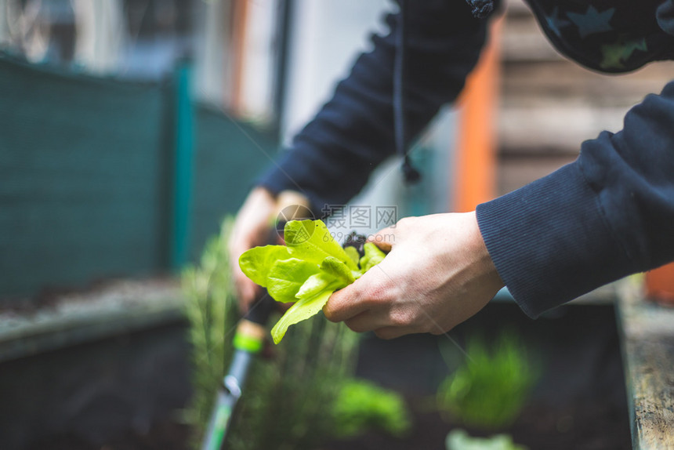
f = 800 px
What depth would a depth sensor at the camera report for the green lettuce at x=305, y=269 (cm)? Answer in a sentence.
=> The image puts the green lettuce at x=305, y=269 at a depth of 47.3cm.
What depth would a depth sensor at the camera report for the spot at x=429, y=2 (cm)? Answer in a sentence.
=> The image puts the spot at x=429, y=2 at a depth of 64.9cm.
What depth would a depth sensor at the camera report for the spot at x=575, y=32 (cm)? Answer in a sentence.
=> The image puts the spot at x=575, y=32 at a depth of 54.7cm.
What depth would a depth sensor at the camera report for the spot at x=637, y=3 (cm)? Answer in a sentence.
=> The image puts the spot at x=637, y=3 at a depth of 50.9cm.
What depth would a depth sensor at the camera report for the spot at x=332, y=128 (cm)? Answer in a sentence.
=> The image puts the spot at x=332, y=128 at a depth of 67.2cm.
